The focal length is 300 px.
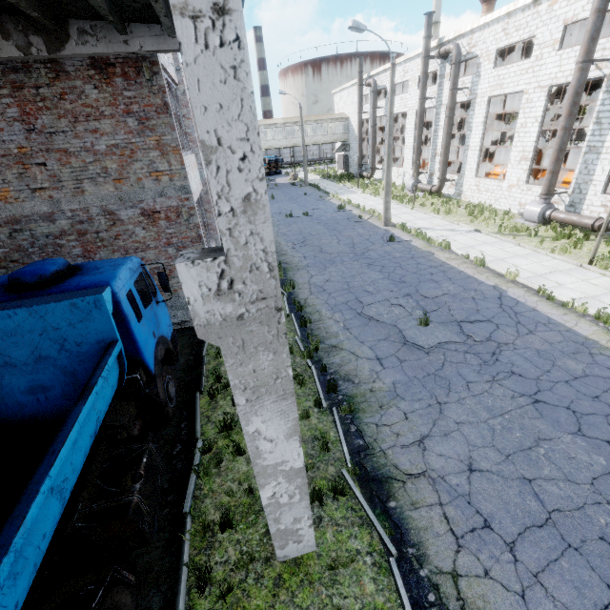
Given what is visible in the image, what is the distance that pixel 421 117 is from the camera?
86.2 feet

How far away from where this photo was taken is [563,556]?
14.5ft

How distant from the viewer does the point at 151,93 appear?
780 cm

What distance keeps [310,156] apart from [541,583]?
7207 cm

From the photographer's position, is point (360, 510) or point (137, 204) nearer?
point (360, 510)

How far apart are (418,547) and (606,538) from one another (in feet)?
9.11

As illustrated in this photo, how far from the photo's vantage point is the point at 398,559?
4.55m

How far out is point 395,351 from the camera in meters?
8.80

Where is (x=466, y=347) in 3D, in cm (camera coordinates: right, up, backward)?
(460, -121, -868)

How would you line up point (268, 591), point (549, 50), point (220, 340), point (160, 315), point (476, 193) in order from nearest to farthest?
point (220, 340) < point (268, 591) < point (160, 315) < point (549, 50) < point (476, 193)

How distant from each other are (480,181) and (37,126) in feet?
82.9

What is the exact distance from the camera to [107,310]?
189 inches

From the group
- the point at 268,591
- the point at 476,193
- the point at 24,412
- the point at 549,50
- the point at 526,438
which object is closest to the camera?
the point at 268,591

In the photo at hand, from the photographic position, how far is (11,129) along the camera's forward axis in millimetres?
7496

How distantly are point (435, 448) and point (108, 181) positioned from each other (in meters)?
10.5

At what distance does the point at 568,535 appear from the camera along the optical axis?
4641mm

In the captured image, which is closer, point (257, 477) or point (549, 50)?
point (257, 477)

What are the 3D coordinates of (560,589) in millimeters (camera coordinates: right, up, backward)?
(3455, -3841, -4117)

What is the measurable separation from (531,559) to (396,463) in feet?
7.16

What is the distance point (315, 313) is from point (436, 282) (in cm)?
526

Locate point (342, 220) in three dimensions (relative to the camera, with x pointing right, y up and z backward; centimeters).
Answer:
(276, 618, -2233)

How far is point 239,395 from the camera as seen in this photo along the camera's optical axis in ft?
9.80

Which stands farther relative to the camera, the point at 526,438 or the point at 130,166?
the point at 130,166
